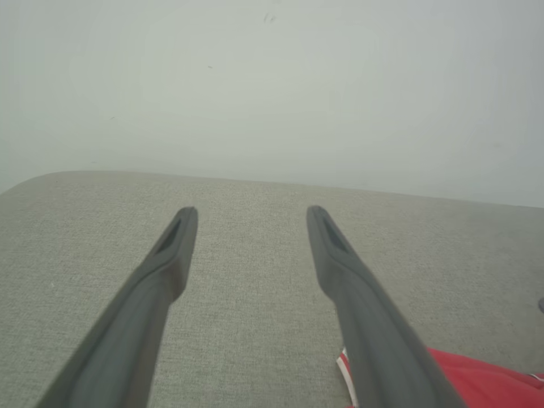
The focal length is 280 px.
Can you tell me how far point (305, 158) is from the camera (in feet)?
2.069

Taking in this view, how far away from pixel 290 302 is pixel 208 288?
78mm

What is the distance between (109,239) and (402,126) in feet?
1.909

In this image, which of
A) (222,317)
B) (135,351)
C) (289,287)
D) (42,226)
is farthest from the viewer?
(42,226)

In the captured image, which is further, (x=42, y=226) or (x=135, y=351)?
(x=42, y=226)

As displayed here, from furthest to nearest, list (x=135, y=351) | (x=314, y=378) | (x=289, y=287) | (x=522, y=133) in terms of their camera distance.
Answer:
1. (x=522, y=133)
2. (x=289, y=287)
3. (x=314, y=378)
4. (x=135, y=351)

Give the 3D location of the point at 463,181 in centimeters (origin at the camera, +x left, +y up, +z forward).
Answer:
(-45.6, 5.5, 66.7)

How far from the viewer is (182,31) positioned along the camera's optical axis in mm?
494

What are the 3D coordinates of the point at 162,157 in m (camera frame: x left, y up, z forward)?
(0.253, 0.108, 0.631)

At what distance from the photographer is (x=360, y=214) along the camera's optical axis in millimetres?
403

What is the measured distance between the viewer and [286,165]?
639 mm

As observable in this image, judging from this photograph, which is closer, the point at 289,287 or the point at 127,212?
the point at 289,287

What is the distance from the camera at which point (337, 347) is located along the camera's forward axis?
229 millimetres

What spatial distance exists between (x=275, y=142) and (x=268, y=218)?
0.932 ft

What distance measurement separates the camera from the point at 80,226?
323 mm

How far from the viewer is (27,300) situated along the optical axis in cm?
23.3

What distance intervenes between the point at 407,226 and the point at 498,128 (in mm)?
421

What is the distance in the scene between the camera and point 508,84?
0.552m

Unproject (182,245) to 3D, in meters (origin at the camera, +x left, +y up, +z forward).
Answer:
(0.028, -0.013, 0.085)

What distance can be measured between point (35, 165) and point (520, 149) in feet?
3.740

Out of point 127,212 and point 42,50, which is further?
point 42,50

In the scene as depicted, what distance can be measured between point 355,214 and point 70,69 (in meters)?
0.612

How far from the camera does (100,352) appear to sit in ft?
0.191
